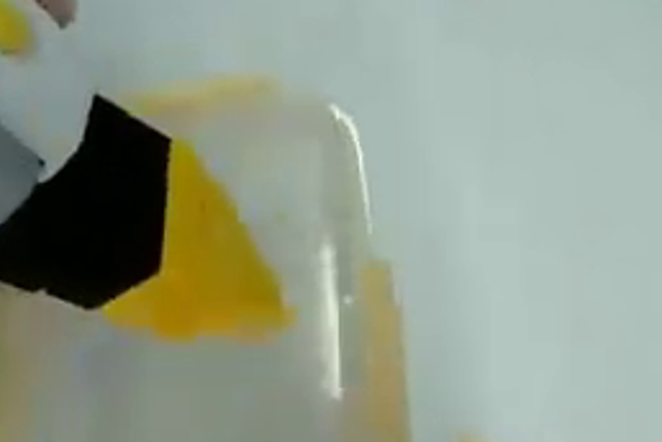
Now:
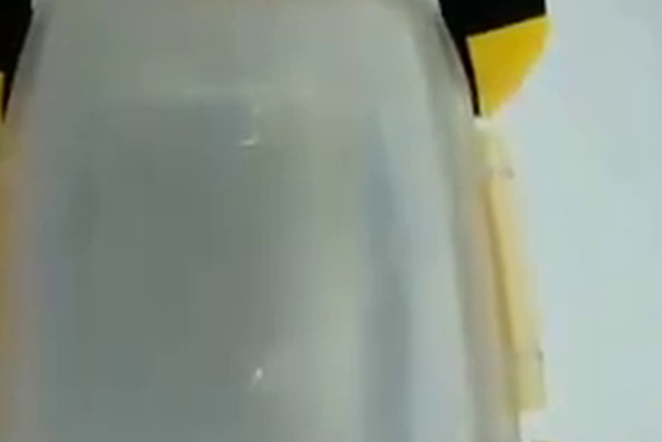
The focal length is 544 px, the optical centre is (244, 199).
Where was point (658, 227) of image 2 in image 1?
[570, 45]
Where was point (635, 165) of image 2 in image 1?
[538, 3]
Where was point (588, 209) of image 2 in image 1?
[491, 42]
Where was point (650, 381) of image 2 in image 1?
[585, 170]
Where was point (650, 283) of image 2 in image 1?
[568, 90]
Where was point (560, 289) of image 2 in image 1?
[469, 104]
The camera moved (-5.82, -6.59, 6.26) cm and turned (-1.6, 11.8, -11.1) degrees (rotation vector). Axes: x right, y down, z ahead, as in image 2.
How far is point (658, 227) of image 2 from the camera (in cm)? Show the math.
Match in image 1: (570, 45)
Lens distortion: too large to triangulate
Depth by eye: about 18.6 cm
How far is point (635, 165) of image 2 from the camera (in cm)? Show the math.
Match in image 1: (538, 3)
Lens distortion: too large to triangulate
Depth by eye: about 19.6 cm
